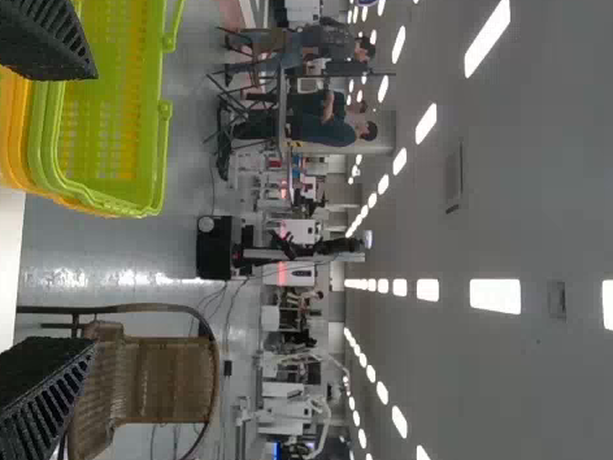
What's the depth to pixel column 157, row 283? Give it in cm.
350

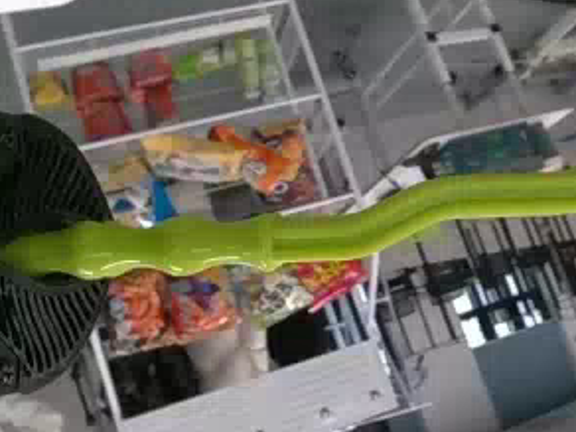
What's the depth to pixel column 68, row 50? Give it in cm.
197

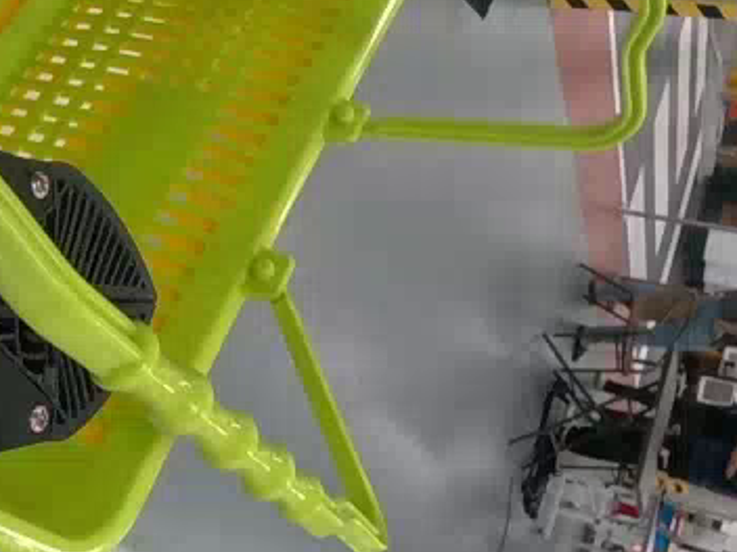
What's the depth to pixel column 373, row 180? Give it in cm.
249

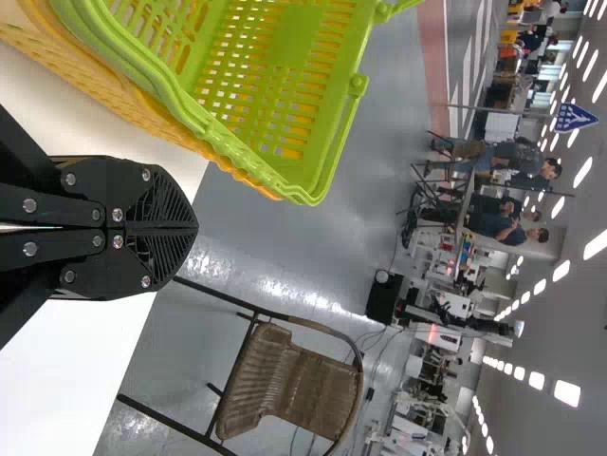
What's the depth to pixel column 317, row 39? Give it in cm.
39

